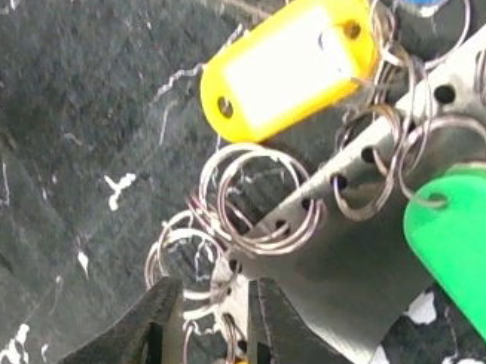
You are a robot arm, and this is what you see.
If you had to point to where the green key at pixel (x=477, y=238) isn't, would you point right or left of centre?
left
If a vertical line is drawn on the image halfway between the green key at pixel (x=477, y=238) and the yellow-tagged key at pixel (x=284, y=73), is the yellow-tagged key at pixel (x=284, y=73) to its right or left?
left
